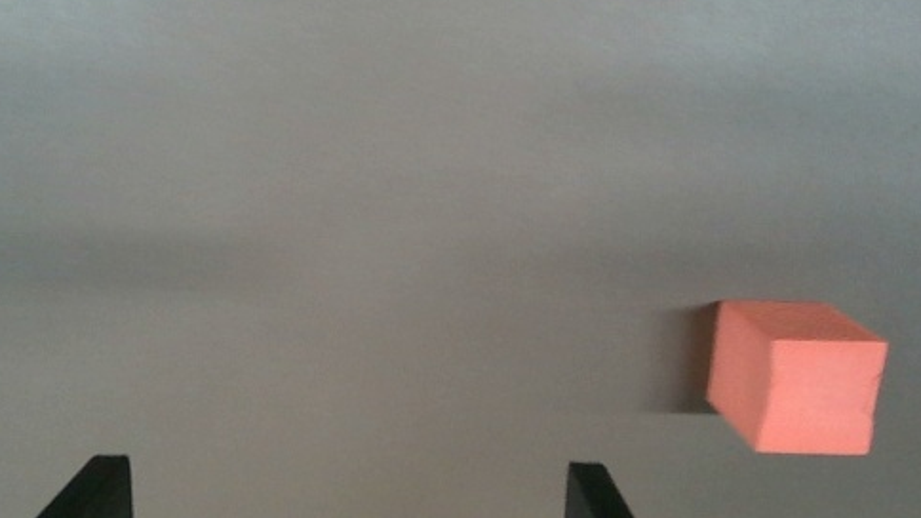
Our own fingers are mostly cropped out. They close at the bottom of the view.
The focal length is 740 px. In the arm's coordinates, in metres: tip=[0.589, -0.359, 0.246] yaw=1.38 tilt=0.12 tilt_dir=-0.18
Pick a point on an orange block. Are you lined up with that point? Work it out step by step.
Orange block: at (798, 368)
Spot straight below the gripper: (376, 242)
Offset right in the picture: about 0.210 m
Offset up in the picture: about -0.055 m
Picture right, in the arm's axes = (cos(yaw), sin(yaw)) = (cos(1.38), sin(1.38)) = (0.190, 0.982)
Picture up, in the arm's axes = (-sin(yaw), cos(yaw)) = (-0.982, 0.190)
Move = offset right * picture right + offset up * picture up = 0.210 * (0.190, 0.982) + (-0.055) * (-0.982, 0.190) = (0.094, 0.196) m
Goal = tip + move = (0.589, -0.359) + (0.094, 0.196) = (0.683, -0.163) m
Distance to move = sqrt(0.094^2 + 0.196^2) = 0.217 m
Lined up (within 0.02 m)? 0.217 >= 0.02, so no
